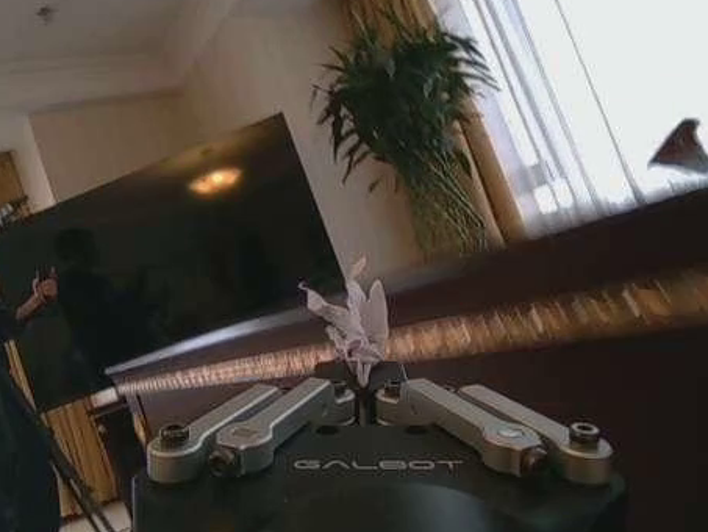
Tell me the distance from the viewpoint to the spot at (632, 11).
A: 4.6 m
B: 2.3 m
B
how much deeper in the frame is the spot at (83, 299) than the spot at (3, 402)
A: 1.9 m
B: 1.1 m
C: 0.7 m
C
Distance, the spot at (83, 299) to the spot at (632, 11)?
A: 4.6 m
B: 2.7 m
B
Please verify whether the lens is less than 1 m from the spot at (647, 75).
A: Yes
B: No
B
Need to know the nearer one: the spot at (38, 442) or the spot at (325, 41).
A: the spot at (38, 442)
B: the spot at (325, 41)
A
So how far away from us is the spot at (385, 82) in this picture?
A: 3.6 m
B: 0.9 m
C: 1.4 m
D: 2.3 m
D
